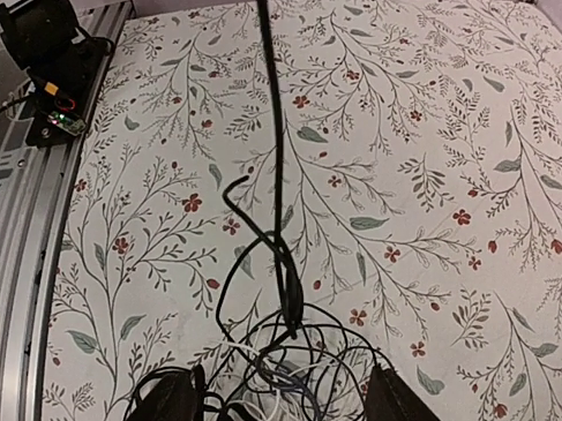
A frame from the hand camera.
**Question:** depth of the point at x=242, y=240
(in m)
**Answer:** About 0.337 meters.

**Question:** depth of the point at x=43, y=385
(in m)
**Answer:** About 0.271 meters.

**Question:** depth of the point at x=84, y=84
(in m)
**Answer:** About 0.441 meters.

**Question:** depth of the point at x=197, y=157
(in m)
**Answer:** About 0.385 meters.

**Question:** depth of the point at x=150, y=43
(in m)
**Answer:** About 0.494 meters.

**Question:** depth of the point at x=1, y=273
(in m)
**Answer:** About 0.323 meters.

